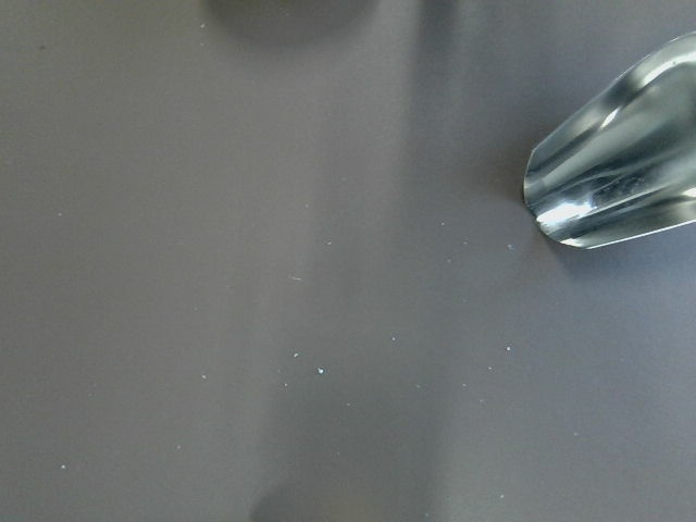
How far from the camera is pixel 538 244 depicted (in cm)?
31.9

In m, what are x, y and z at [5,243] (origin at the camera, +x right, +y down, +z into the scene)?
(-0.258, -0.012, 0.377)

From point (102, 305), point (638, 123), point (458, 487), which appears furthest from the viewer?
point (102, 305)

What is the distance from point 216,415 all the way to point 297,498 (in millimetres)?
76

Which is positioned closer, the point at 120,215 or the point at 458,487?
the point at 458,487

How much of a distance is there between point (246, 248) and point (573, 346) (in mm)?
222

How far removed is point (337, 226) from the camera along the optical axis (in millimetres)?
340

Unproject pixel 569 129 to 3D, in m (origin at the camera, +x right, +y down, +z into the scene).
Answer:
(0.133, -0.078, 0.302)

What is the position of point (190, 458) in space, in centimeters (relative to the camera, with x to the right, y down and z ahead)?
(-10.7, 13.5, 34.0)

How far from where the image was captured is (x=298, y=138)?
351 mm

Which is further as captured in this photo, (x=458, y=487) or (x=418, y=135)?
(x=418, y=135)

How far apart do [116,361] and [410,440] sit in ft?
0.69

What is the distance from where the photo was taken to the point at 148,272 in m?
0.36

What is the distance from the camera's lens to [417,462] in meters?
0.32

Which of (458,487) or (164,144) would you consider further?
(164,144)

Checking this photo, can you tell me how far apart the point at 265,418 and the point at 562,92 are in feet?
0.95

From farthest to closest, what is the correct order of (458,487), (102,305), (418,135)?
(102,305)
(418,135)
(458,487)

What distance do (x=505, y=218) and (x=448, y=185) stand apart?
0.138 feet

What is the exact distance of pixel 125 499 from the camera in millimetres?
344

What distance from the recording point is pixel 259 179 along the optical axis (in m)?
0.35

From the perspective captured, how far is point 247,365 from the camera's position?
0.34m

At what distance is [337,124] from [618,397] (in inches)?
9.85

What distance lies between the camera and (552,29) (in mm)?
332
